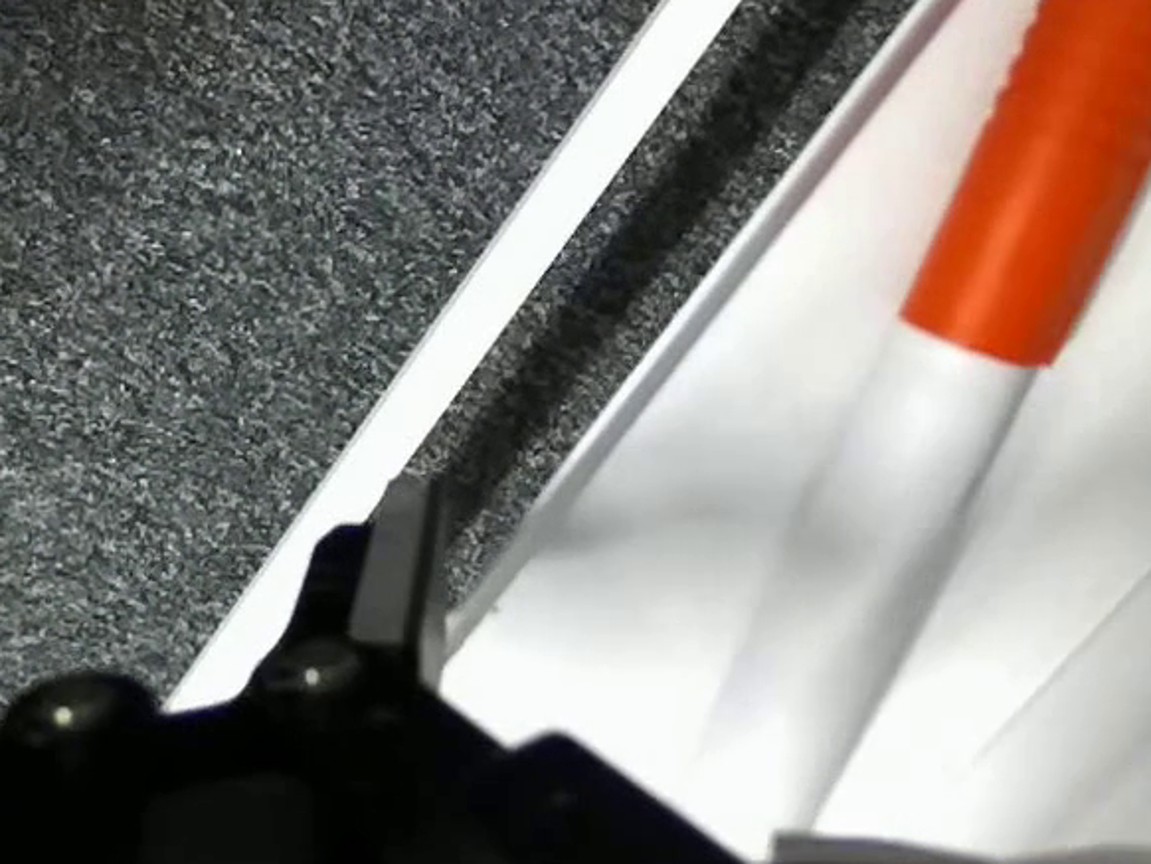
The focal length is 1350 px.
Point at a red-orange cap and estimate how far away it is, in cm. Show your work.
Position in the image: (1126, 18)
Endpoints: (986, 124), (1138, 193)
Size in pixels = √((1138 − 986)² + (193 − 124)²) = 167 px
True size ≈ 1.8 cm
Depth = focal length × true size / size in pixels = 1350 × 1.8 / 167 = 14.6 cm
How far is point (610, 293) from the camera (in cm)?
85.6
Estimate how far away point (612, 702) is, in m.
0.184
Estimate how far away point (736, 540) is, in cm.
17.3
